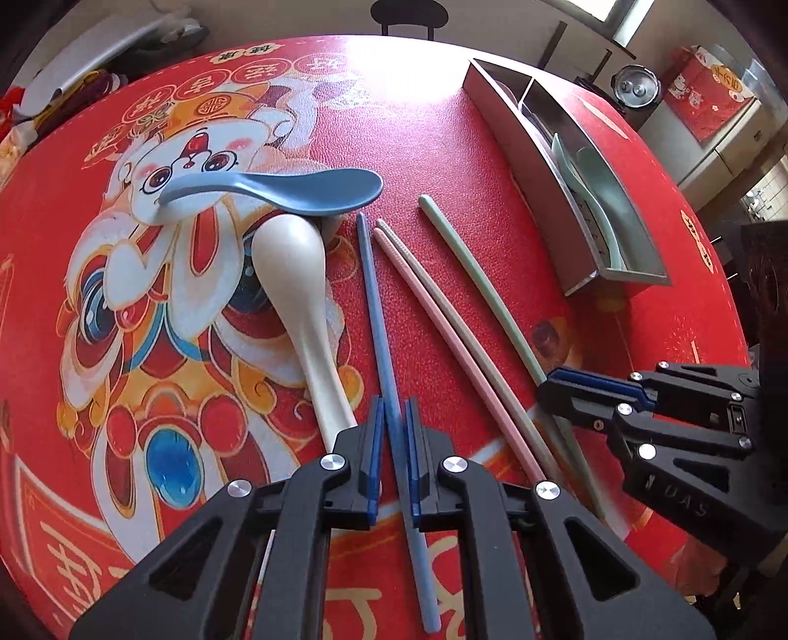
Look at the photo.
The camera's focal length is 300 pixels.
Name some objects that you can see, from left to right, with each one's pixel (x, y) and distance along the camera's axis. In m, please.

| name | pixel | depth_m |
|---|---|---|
| white spoon | [288, 256] | 0.128 |
| blue spoon | [334, 192] | 0.151 |
| blue chopstick | [417, 547] | 0.112 |
| gray utensil tray | [558, 115] | 0.222 |

